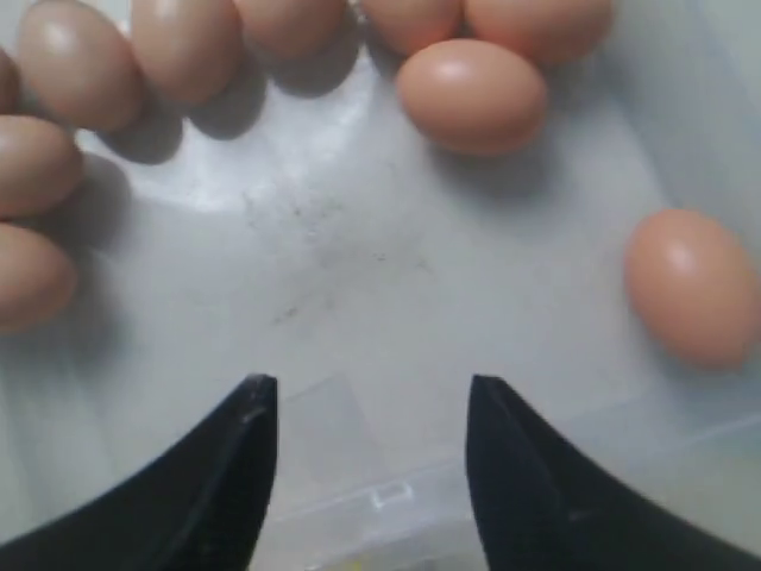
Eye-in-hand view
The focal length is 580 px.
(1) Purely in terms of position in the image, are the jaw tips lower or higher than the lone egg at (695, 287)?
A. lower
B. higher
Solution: A
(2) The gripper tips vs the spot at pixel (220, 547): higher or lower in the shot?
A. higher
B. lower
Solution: A
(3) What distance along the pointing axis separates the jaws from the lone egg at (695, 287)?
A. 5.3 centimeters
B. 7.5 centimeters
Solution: B
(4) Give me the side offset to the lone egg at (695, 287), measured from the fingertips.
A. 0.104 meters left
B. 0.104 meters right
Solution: B
